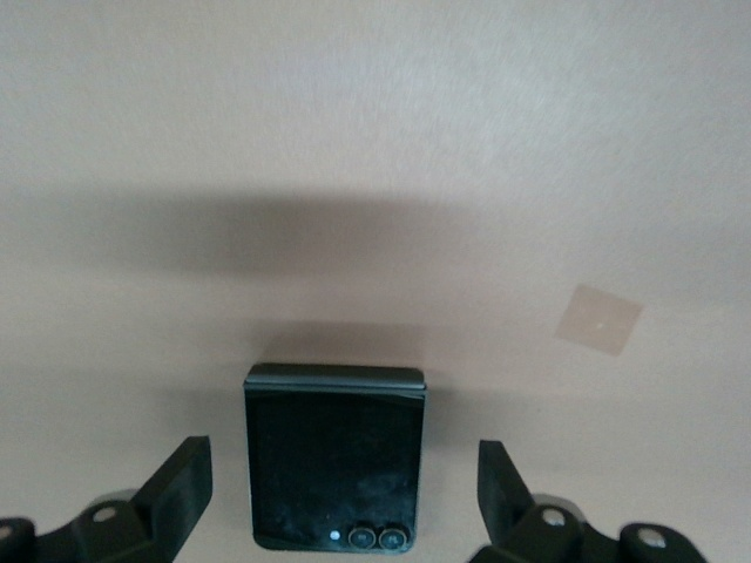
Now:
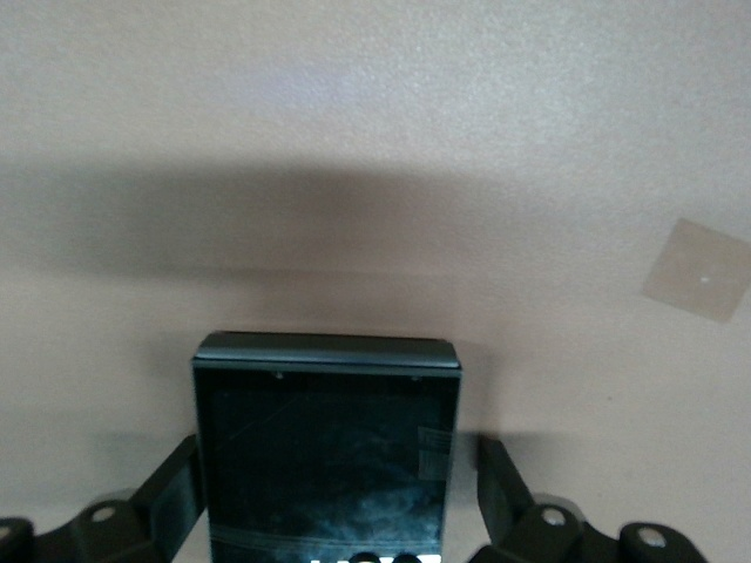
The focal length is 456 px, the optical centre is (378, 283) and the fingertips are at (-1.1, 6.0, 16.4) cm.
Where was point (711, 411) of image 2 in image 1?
[612, 418]
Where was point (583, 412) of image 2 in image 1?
[520, 420]
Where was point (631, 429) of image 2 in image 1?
[556, 432]
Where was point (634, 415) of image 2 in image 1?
[557, 422]
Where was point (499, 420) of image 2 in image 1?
[457, 426]
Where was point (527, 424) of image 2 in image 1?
[478, 429]
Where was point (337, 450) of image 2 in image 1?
[341, 446]
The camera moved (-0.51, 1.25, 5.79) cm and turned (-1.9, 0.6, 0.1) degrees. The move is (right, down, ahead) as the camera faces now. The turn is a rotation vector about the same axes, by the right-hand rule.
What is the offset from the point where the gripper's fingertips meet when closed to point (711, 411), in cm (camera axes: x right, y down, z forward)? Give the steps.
Same point in image 1: (612, 418)
Lens distortion: small
Without the rotation = (612, 418) rotated by (1.9, -0.6, -0.1) degrees = (604, 401)
Parallax in x = 604 − 711 = -107 px
Pixels from centre = 604 − 378 = 226 px
Depth = (focal length × move right − pixels from centre × move ahead) / parallax = (456 × (-0.51) − 226 × 5.79) / (-107) = (-232.56 − 1308.54) / (-107) = -1541.1 / (-107) = 14.4 cm
Right of the camera ≈ 10.7 cm
Down from the camera ≈ 4.1 cm
From the fingertips = (right, down, depth) − fingertips = (10.7, 4.1, 14.4) − (-1.1, 6.0, 16.4) = (11.8, -1.9, -2.0) cm
Would the fingertips close on that exact spot? no
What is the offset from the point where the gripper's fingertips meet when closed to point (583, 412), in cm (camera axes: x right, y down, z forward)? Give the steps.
Same point in image 1: (520, 420)
Lens distortion: small
Without the rotation = (520, 420) rotated by (1.9, -0.6, -0.1) degrees = (514, 403)
Parallax in x = 514 − 583 = -69 px
Pixels from centre = 514 − 378 = 136 px
Depth = (focal length × move right − pixels from centre × move ahead) / parallax = (456 × (-0.51) − 136 × 5.79) / (-69) = (-232.56 − 787.44) / (-69) = -1020 / (-69) = 14.8 cm
Right of the camera = (x − centre x) × depth / focal length = (583 − 378) × 14.8 / 456 = 6.7 cm
Down from the camera = (y − centre y) × depth / focal length = (412 − 283) × 14.8 / 456 = 4.2 cm
From the fingertips = (right, down, depth) − fingertips = (6.7, 4.2, 14.8) − (-1.1, 6.0, 16.4) = (7.8, -1.8, -1.6) cm
Would the fingertips close on that exact spot? no
